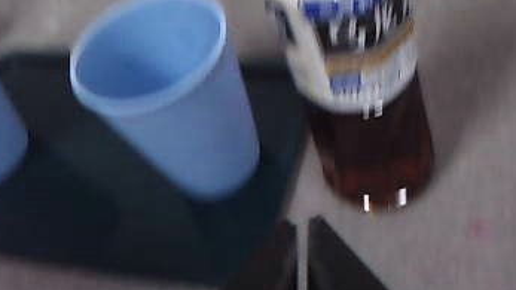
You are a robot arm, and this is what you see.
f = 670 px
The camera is 33.6 cm above the table.
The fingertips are 22.4 cm off the table.
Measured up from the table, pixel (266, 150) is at 0.0 cm.
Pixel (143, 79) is 6.3 cm above the table.
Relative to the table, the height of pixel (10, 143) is 2.3 cm.
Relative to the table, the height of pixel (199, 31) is 8.5 cm.
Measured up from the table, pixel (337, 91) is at 11.1 cm.
